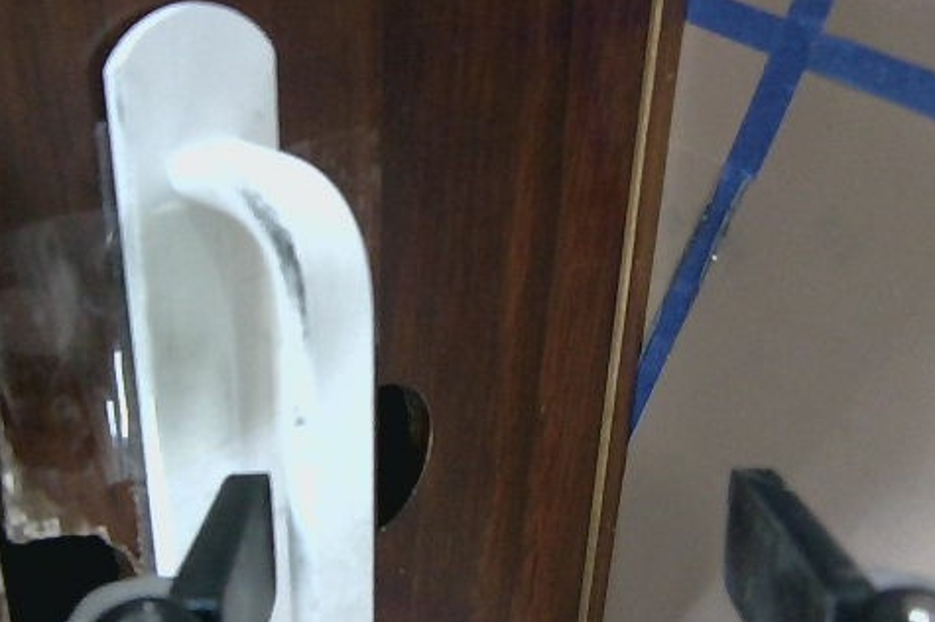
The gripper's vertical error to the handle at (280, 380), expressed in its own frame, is twenty-eight millimetres up.
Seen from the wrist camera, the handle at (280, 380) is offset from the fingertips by thirty-three millimetres left.
